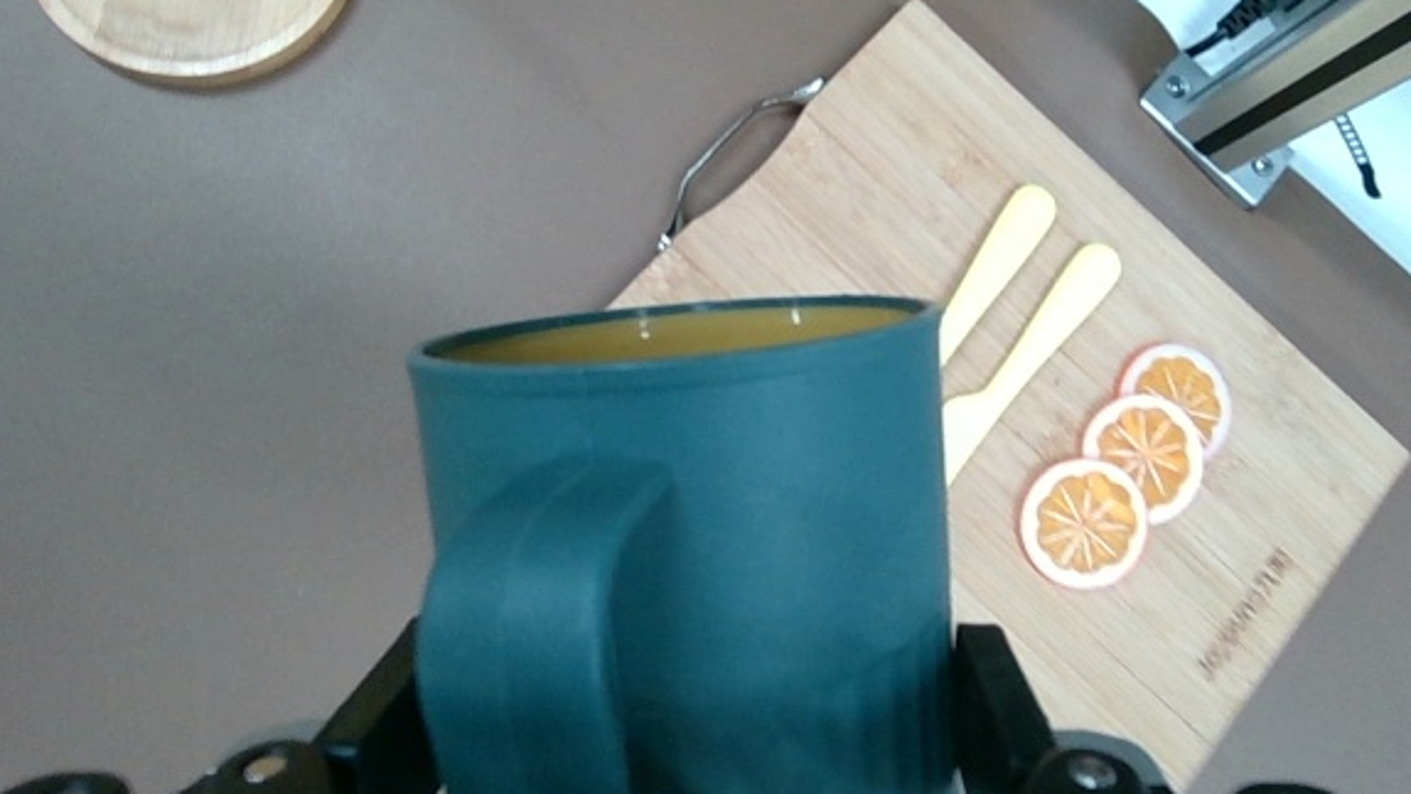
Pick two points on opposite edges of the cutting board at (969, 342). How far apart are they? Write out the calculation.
Actual size ≈ 32.3 cm
Edge pixels: (772, 158), (1287, 640)
Size in the image = √((1287 − 772)² + (640 − 158)²) = 705 px
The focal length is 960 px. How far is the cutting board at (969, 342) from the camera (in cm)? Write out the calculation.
Distance from the camera = focal length × actual size / size in the image = 960 × 32.3 / 705 = 44.0 cm
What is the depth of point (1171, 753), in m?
0.41
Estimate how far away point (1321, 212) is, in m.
0.49
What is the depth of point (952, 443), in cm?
42.1
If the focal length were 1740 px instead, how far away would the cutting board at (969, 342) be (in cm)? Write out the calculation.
Distance from the camera = focal length × actual size / size in the image = 1740 × 32.3 / 705 = 79.7 cm
